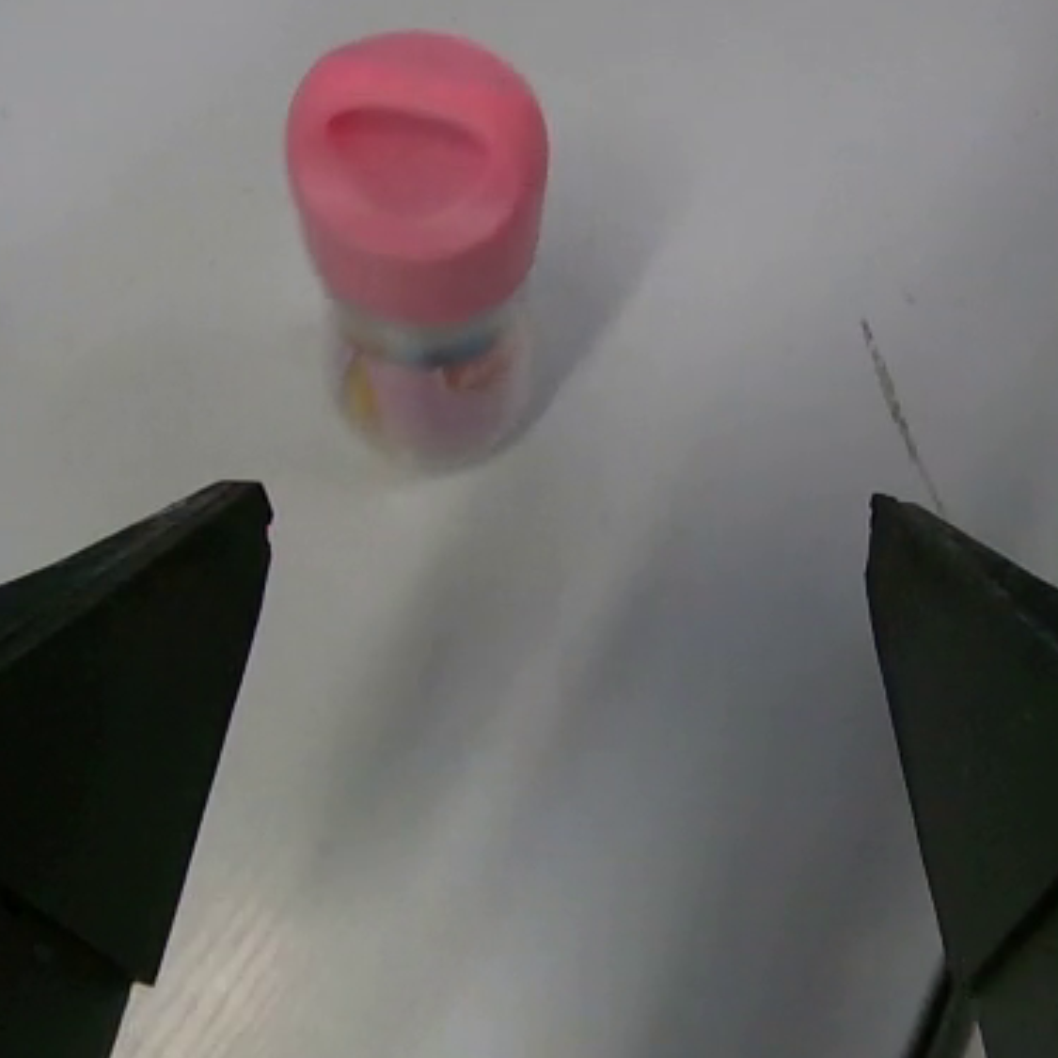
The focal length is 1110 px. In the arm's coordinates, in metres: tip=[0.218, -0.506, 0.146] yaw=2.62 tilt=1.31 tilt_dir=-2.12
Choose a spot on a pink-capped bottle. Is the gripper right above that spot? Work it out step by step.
Pink-capped bottle: at (418, 134)
Where the gripper would land: (506, 687)
Offset right in the picture ≈ -0.024 m
Offset up in the picture ≈ 0.060 m
Picture right, in the arm's axes = (cos(yaw), sin(yaw)) = (cos(2.62), sin(2.62)) = (-0.867, 0.498)
Picture up, in the arm's axes = (-sin(yaw), cos(yaw)) = (-0.498, -0.867)
Move = offset right · picture right + offset up · picture up = -0.024 · (-0.867, 0.498) + 0.060 · (-0.498, -0.867) = (-0.009, -0.064) m
New position = tip + move = (0.218, -0.506) + (-0.009, -0.064) = (0.209, -0.570) m
Distance to move = √((-0.009)² + (-0.064)²) = 0.065 m
Lined up (within 0.02 m)? 0.065 ≥ 0.02, so no
